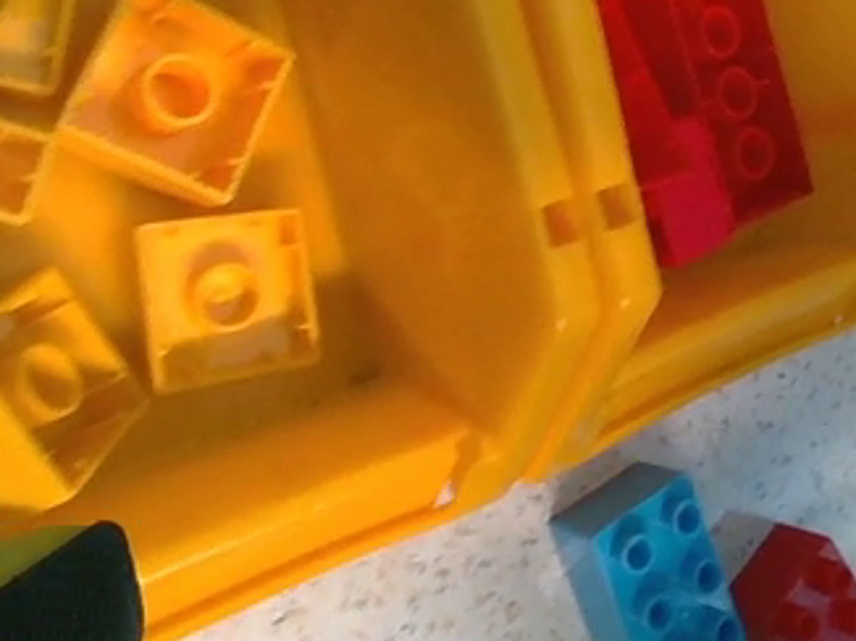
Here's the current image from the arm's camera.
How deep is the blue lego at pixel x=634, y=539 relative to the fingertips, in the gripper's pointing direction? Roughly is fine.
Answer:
It's 11 centimeters.
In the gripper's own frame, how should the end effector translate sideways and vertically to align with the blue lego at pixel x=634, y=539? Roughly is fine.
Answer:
It's 1 centimeter to the right and 10 centimeters down.
